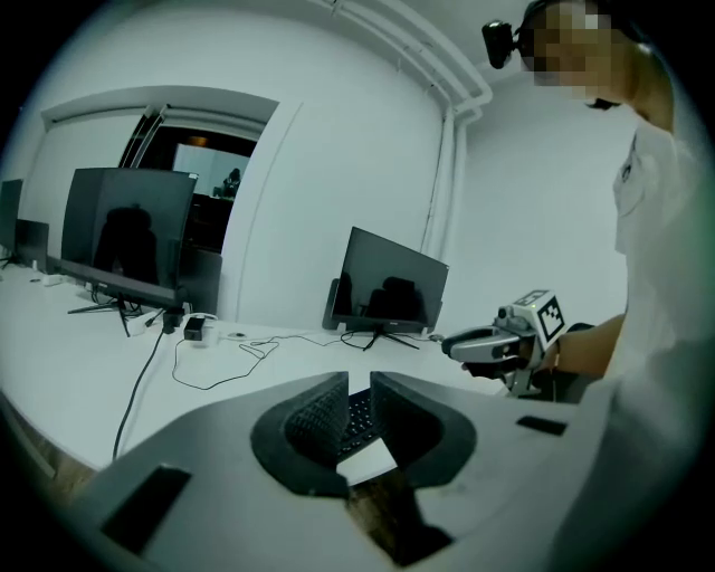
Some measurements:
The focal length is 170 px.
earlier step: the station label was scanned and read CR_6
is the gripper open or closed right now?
partly open, with a narrow gap
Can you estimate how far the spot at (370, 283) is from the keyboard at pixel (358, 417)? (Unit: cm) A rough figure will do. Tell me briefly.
approx 49 centimeters
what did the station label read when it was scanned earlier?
the station label read CR_6.
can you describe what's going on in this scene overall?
it's a white room with a long white desk holding several dark monitors and some loose black cables. a person in a white top stands on the right with something strapped to their head, holding a grey and white handheld device with a black and white square marker on it. the jaws of a gripper are in the foreground, and there's a window in the wall on the left.
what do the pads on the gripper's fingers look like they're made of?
black textured rubber or plastic
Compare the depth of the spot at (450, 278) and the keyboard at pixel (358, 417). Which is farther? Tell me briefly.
The spot at (450, 278) is the more distant one.
